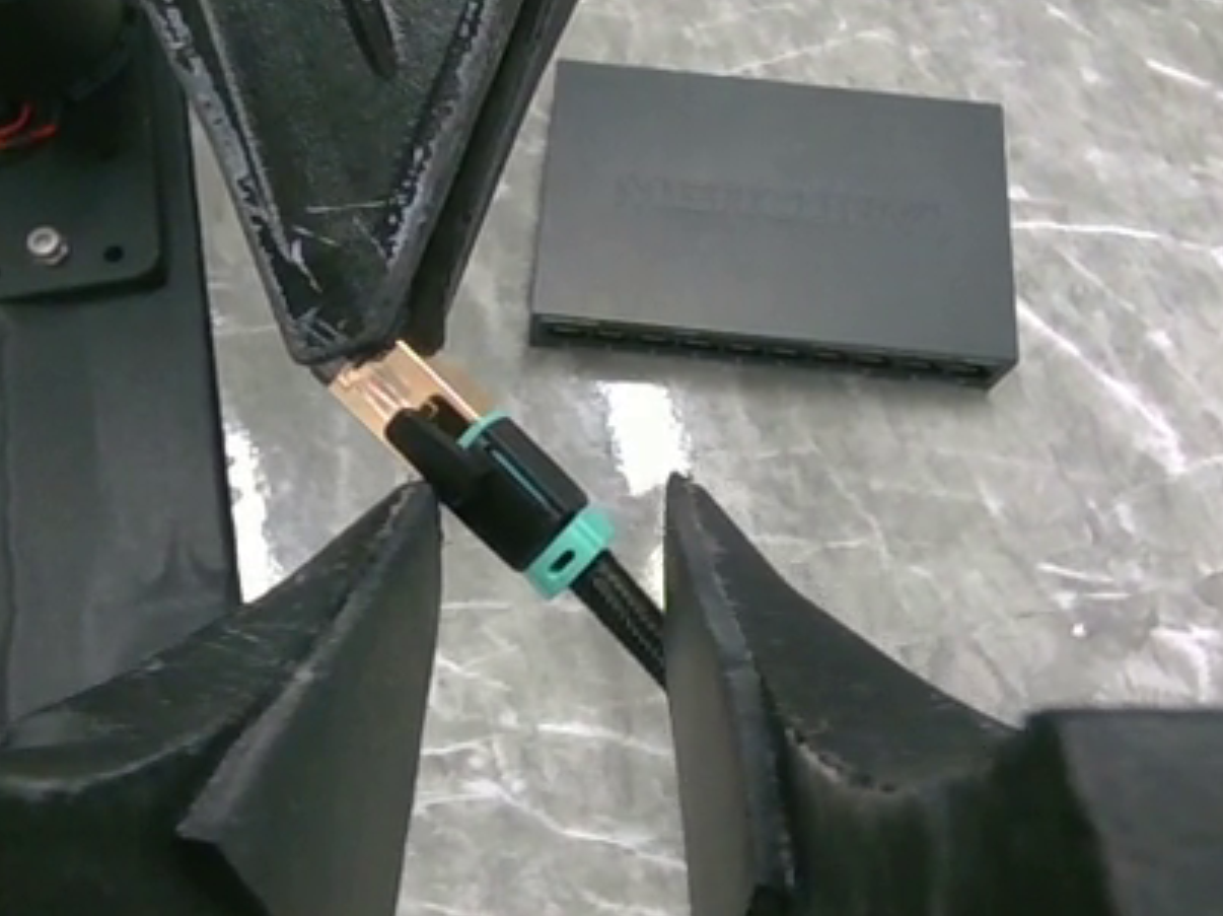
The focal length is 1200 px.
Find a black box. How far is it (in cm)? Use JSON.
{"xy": [719, 214], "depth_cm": 40.0}
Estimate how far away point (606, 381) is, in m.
0.400
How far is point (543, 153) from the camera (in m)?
0.432
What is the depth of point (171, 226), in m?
0.408
